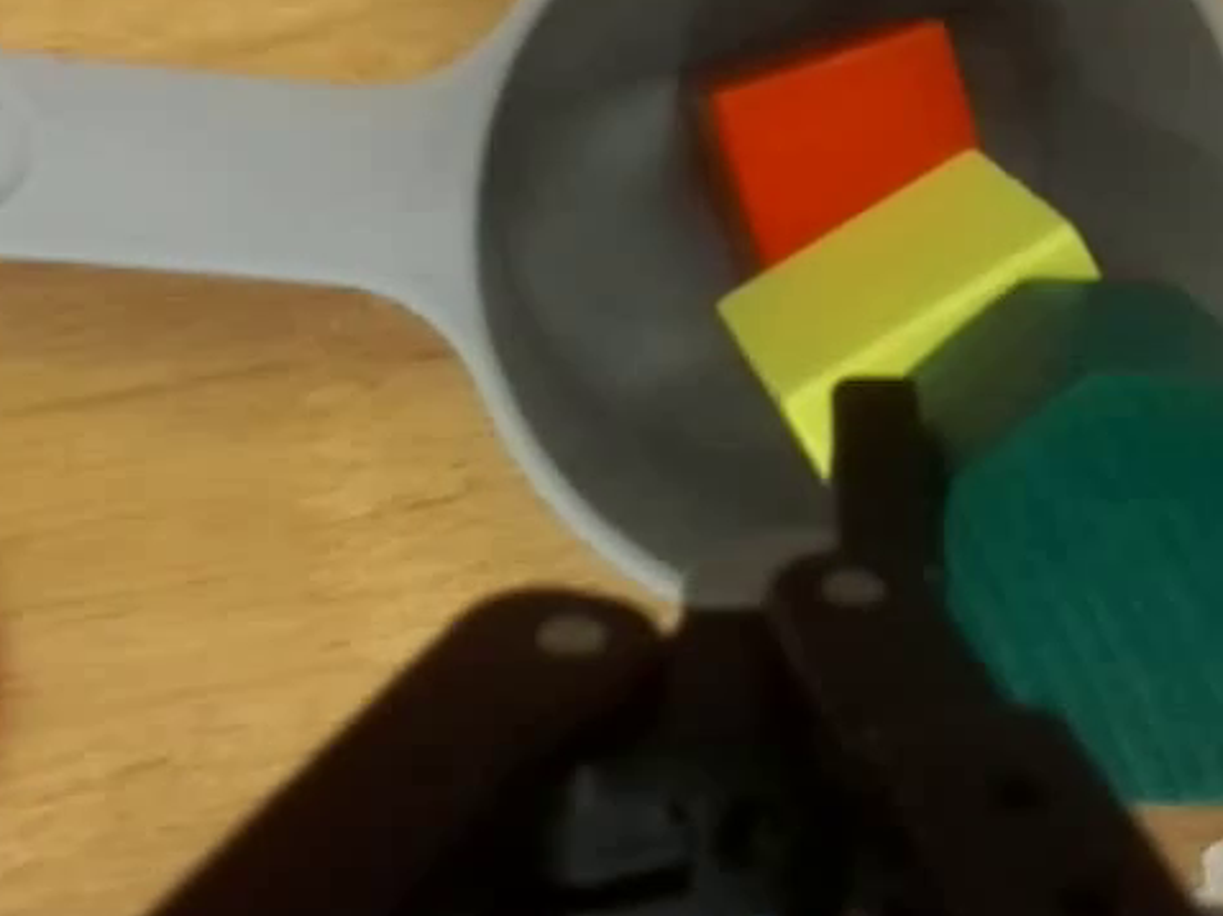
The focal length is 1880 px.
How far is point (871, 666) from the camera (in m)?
0.115
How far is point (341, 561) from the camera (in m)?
0.240
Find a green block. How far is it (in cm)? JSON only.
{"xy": [1173, 507], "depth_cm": 15.3}
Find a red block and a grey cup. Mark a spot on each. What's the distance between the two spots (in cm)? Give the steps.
Red block: at (832, 124), depth ≈ 20.9 cm
Grey cup: at (489, 193), depth ≈ 19.5 cm
Offset in the image plane ≈ 3.7 cm
Depth offset = 20.9 − 19.5 = 1.4 cm
Distance = √(offset in the image plane² + depth offset²) = √(3.7² + 1.4²) = 4.0 cm
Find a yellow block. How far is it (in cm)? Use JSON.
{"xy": [889, 282], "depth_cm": 19.8}
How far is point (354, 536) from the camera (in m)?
0.240
